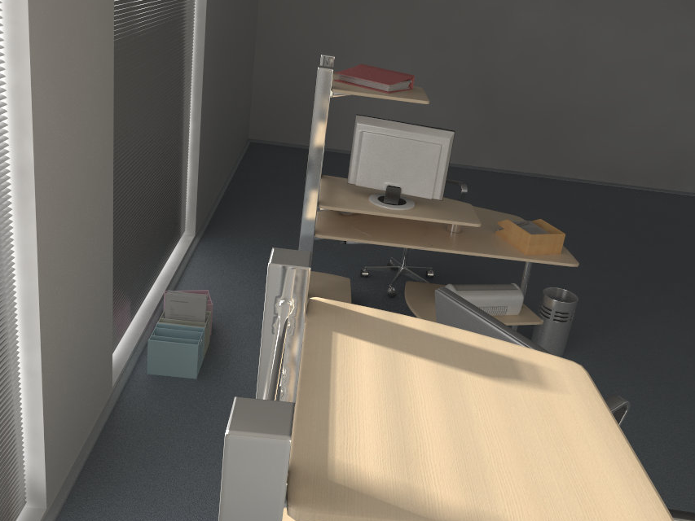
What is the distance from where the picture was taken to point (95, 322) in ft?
9.91

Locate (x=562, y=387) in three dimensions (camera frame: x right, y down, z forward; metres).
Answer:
(0.34, 0.20, 1.14)

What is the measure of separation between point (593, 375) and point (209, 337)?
2207mm

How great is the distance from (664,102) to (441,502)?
815 cm

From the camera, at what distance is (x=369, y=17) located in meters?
7.62

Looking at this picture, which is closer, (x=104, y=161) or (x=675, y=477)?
(x=104, y=161)

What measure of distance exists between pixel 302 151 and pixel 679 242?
3.96 meters

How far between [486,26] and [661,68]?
2009 mm

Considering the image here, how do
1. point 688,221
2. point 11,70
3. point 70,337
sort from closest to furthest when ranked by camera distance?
point 11,70, point 70,337, point 688,221

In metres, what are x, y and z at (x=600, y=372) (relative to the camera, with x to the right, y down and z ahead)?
(1.49, 0.66, 4.23)

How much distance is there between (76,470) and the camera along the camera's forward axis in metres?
2.93

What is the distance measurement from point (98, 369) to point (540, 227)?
2.41 metres

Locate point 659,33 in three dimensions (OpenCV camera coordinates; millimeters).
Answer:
(3366, -2447, 7679)

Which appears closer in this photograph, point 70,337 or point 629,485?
point 629,485

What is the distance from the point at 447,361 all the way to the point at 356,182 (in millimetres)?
2708

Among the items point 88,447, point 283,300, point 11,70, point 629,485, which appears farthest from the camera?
point 88,447

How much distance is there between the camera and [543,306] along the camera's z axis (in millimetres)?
4405

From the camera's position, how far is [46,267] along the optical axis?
2389 millimetres

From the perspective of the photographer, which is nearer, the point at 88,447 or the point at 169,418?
the point at 88,447

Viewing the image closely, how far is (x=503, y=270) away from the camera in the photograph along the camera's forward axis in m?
5.50

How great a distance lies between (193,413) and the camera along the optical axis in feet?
11.2

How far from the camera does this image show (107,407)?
332 centimetres

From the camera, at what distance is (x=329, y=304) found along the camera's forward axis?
1308mm
